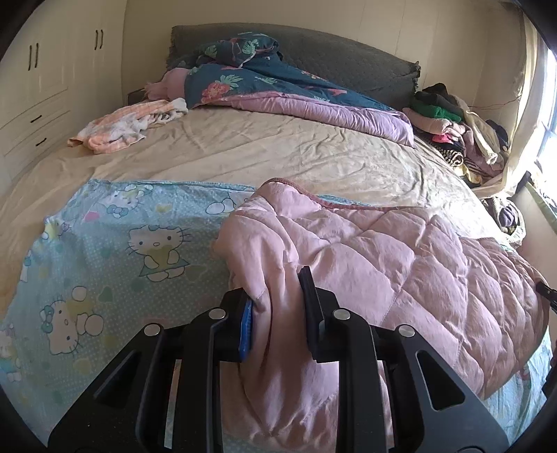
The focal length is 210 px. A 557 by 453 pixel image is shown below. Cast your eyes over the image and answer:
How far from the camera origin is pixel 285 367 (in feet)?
0.28

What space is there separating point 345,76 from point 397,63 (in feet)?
1.76

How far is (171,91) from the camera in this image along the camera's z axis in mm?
934

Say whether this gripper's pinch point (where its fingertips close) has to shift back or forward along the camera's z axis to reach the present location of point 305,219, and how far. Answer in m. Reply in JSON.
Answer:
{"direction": "forward", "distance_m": 0.094}

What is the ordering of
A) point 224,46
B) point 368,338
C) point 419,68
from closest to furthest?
point 368,338 → point 224,46 → point 419,68

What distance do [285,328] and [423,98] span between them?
1967 mm

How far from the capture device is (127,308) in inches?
7.82

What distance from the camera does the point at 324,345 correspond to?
67 mm

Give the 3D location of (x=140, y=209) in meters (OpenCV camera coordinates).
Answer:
(-0.245, -0.021, 0.327)

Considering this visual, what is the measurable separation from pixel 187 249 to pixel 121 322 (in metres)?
0.14

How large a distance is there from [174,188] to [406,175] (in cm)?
70.2

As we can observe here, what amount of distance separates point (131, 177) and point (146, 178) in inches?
1.88

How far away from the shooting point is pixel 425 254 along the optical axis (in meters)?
0.18

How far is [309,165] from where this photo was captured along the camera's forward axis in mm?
542

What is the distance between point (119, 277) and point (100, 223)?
132 millimetres

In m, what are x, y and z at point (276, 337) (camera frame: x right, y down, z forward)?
(-0.001, 0.054, 0.090)

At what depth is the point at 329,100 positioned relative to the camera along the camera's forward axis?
921mm

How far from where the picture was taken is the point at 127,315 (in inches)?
7.54

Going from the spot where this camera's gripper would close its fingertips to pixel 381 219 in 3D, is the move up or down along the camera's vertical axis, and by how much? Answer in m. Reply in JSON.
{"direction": "up", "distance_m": 0.038}

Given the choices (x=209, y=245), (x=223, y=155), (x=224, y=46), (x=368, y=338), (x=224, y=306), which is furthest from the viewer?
(x=224, y=46)

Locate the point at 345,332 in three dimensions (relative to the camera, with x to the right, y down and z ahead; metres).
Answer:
(0.024, 0.040, 0.067)

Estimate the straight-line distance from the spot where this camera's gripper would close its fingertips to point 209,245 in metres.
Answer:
0.19

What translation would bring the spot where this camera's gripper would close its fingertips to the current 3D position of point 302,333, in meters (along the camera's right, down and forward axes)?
(0.012, 0.017, -0.041)

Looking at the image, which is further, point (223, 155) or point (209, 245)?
point (223, 155)

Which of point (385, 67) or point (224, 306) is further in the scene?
point (385, 67)

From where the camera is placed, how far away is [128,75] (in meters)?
1.50

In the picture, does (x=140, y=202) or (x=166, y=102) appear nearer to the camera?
(x=140, y=202)
